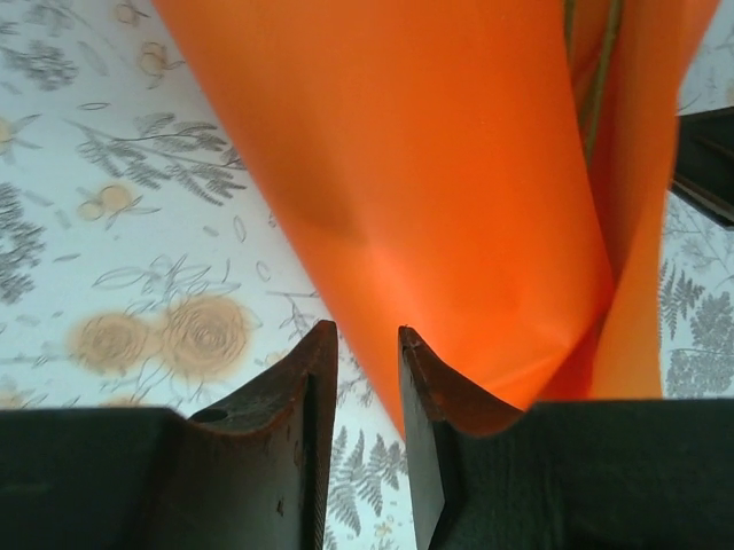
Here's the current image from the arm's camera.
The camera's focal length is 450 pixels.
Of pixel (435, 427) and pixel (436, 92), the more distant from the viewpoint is pixel (436, 92).
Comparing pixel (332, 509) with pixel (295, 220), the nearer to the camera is pixel (295, 220).
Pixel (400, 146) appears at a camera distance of 0.20 m.
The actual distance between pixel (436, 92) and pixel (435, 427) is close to 0.16 m.
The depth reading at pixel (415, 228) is 0.21 m.
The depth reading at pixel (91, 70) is 0.19 m.
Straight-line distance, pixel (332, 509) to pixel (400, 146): 0.22 m.
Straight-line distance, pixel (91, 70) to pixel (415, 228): 0.15 m.
